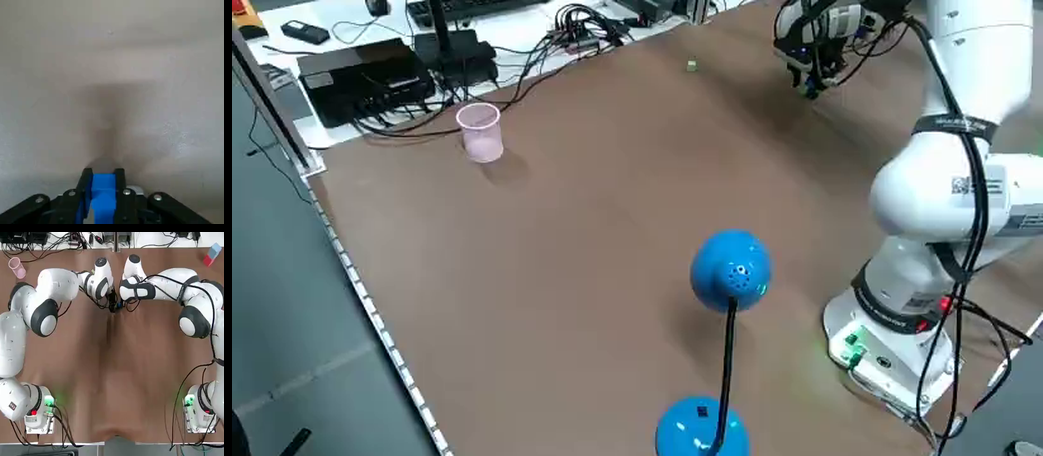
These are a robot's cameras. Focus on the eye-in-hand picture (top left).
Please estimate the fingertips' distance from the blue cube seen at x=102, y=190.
1.0 in.
